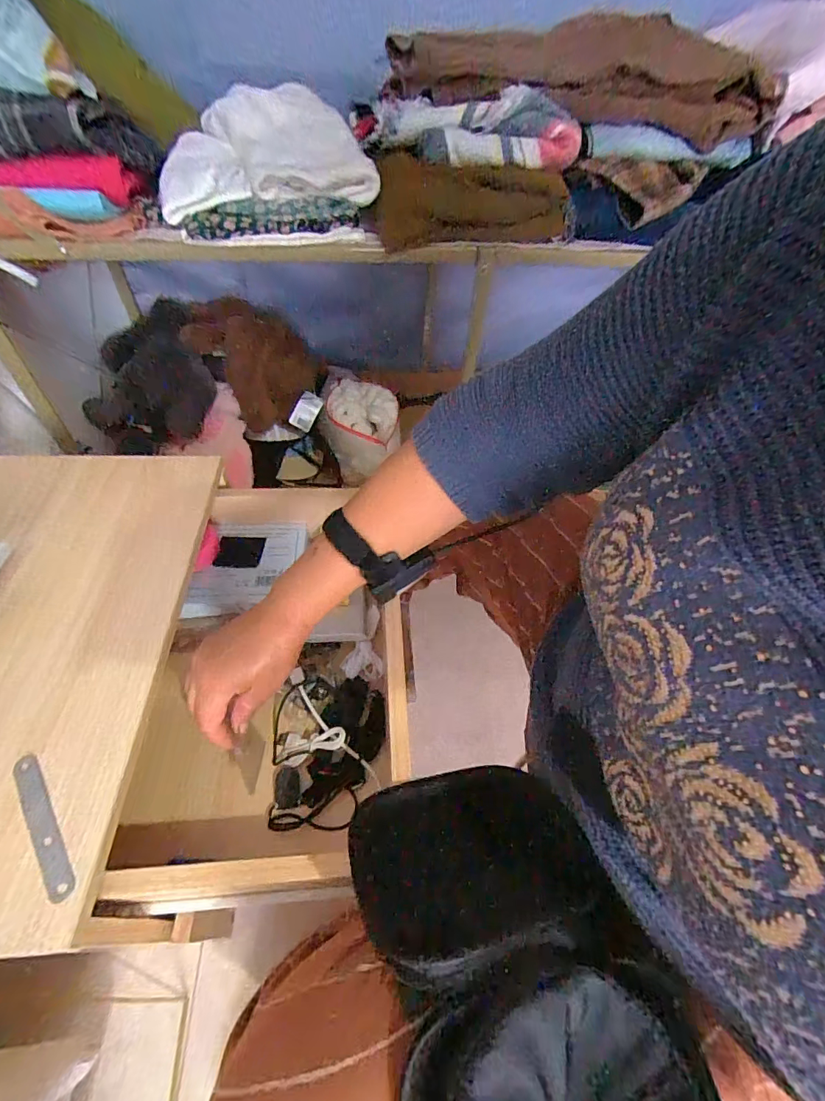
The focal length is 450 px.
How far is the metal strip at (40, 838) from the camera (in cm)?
31.8
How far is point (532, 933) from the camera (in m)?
0.21
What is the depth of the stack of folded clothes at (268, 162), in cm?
58.2
